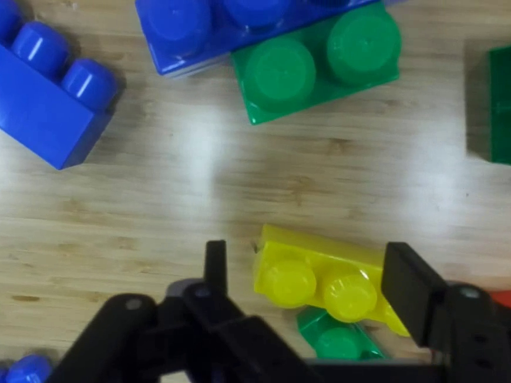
Input: If a loop walks image rows from top to bottom, which of the yellow brick seen at column 323, row 276 or the tower does it hit first?
Output: The tower
Input: If the gripper were lined up over the tower but meant to reach the yellow brick seen at column 323, row 276, which way should it shift in the image, left or right?
Output: Right
Input: Claim one: the green two-stud brick seen at column 318, row 64 sits left of the tower. Claim two: the green two-stud brick seen at column 318, row 64 sits right of the tower. Which claim is true, the second claim or the first claim?
Output: The second claim
Input: If you slide a sheet of paper up over the printed photo from its bottom edge, which of the yellow brick seen at column 323, row 276 or the tower gets hidden first?
Output: The yellow brick
